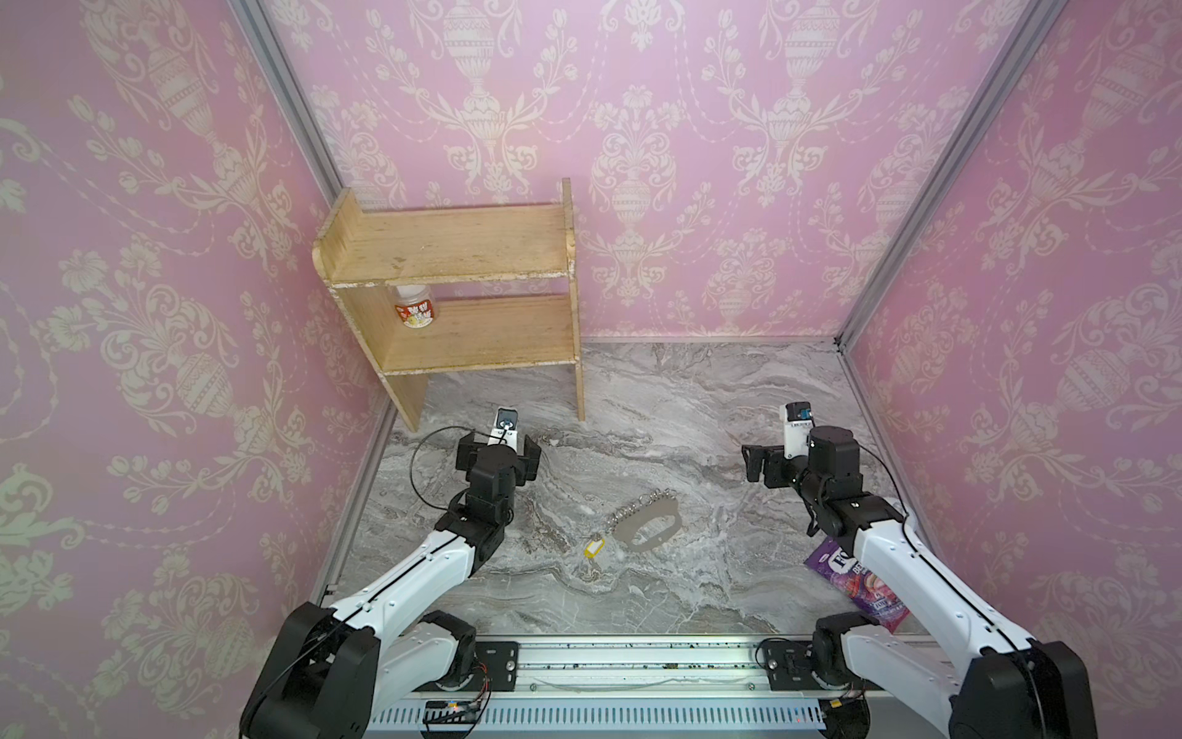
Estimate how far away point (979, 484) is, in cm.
83.6
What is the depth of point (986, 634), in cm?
43.1
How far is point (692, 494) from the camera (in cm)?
95.0
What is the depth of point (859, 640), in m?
0.615
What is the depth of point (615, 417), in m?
1.075
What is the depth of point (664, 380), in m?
1.151
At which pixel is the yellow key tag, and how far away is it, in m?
(592, 549), 0.873 m
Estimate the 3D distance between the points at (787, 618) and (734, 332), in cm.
72.4
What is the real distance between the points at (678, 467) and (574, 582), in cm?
32.3
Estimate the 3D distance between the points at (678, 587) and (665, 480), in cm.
21.7
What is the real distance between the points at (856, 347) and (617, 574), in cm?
89.3
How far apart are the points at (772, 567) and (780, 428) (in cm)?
32.7
